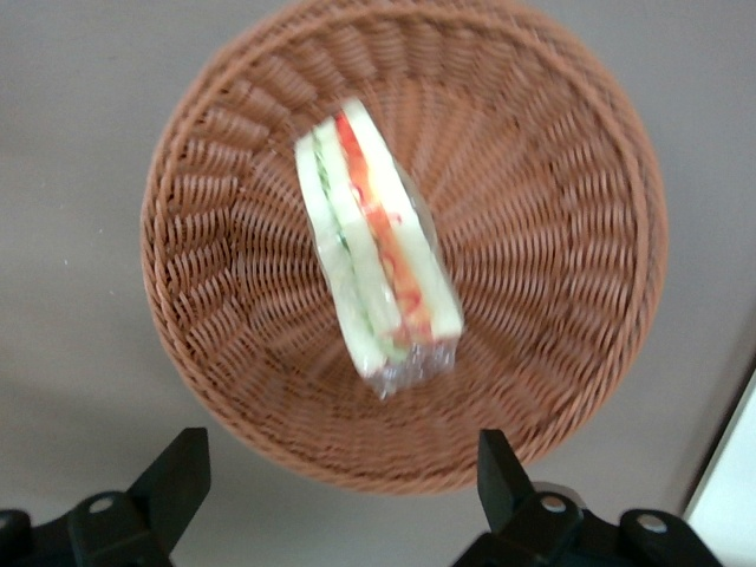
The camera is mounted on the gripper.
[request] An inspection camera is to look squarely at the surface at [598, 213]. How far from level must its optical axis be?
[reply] About 22 deg
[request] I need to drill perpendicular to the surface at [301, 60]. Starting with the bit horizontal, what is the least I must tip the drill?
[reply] About 27 deg
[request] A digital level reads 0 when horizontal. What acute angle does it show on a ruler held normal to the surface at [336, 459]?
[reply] About 32 deg
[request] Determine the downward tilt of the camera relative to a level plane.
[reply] About 75 deg
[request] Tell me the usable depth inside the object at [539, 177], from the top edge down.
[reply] About 4.5 centimeters
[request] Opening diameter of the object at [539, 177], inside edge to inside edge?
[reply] About 27.3 centimeters
